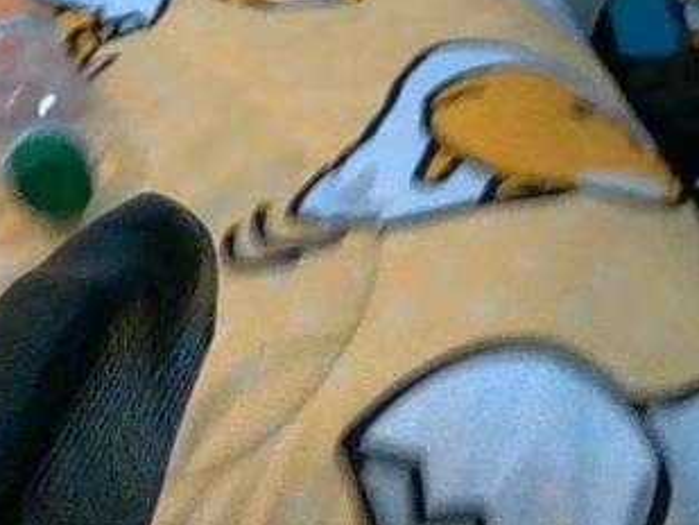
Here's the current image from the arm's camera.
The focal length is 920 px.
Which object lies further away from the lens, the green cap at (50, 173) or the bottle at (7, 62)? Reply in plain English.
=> Of the pair the green cap at (50, 173) and the bottle at (7, 62), the one farther out is the bottle.
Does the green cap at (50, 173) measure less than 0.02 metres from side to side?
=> no
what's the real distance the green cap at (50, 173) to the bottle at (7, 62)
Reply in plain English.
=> Measured in 3D, the distance from the green cap at (50, 173) to the bottle at (7, 62) is 8.6 centimetres.
